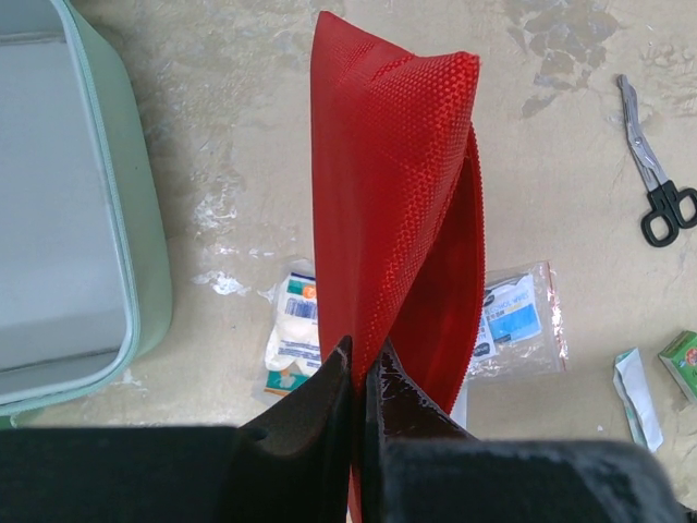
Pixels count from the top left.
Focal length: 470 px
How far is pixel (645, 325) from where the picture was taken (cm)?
Depth: 37.9 cm.
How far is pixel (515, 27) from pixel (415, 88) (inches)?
roughly 12.5 in
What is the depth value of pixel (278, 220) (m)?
The camera is 0.345 m from pixel (278, 220).
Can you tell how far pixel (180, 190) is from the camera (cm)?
Its depth is about 33.7 cm.
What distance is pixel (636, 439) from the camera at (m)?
Its depth is about 0.379 m.
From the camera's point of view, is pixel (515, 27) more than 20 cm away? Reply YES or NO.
YES
